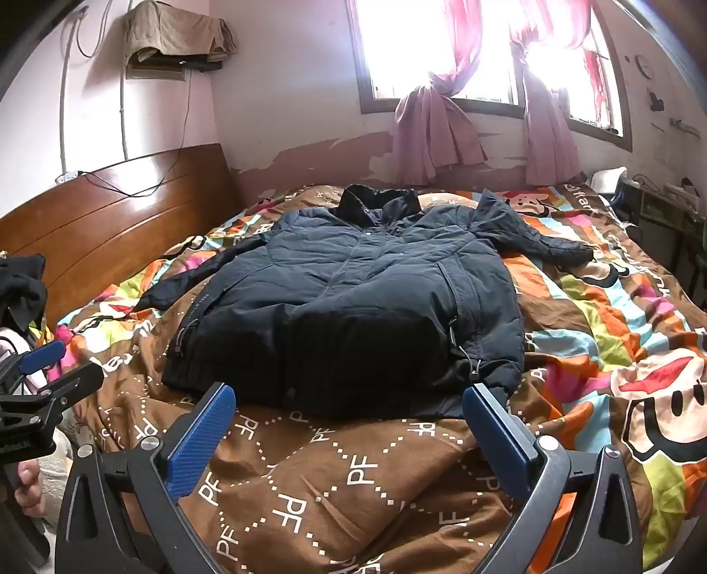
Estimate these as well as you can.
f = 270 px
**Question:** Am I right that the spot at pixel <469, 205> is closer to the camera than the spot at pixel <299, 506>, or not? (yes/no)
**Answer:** no

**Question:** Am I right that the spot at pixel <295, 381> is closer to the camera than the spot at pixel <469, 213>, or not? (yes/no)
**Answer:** yes

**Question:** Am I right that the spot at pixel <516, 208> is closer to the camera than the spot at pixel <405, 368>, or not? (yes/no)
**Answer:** no

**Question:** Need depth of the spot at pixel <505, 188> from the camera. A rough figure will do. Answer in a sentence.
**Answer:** In this image, the depth of the spot at pixel <505, 188> is roughly 1163 mm.

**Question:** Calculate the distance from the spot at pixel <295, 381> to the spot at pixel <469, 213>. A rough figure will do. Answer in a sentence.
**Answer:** In the real scene, the spot at pixel <295, 381> and the spot at pixel <469, 213> are separated by 558 mm, point to point.

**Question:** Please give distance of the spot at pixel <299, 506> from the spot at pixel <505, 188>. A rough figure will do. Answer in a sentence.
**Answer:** A straight line from the spot at pixel <299, 506> to the spot at pixel <505, 188> would be 1530 mm long.

